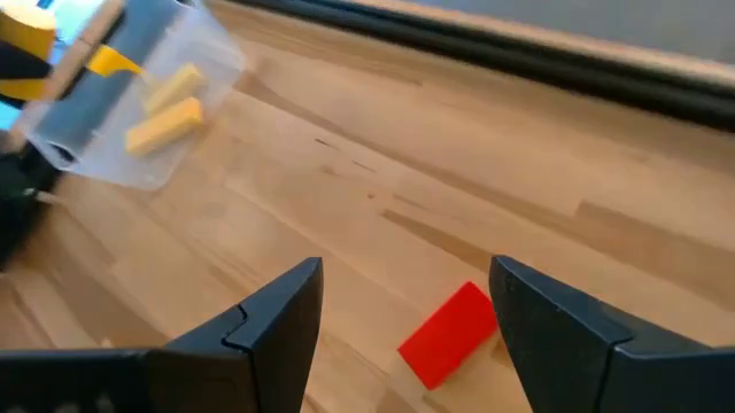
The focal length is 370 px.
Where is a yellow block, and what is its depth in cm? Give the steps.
Location: (177, 121)
Opposite edges: (157, 115), (171, 141)
Apparent size = √((171 − 157)² + (141 − 115)²) = 30 px
True size ≈ 3.3 cm
Depth = focal length × true size ÷ apparent size = 370 × 3.3 ÷ 30 = 40.7 cm
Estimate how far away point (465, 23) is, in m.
0.296
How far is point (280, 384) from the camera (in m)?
0.073
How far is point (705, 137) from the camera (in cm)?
22.4
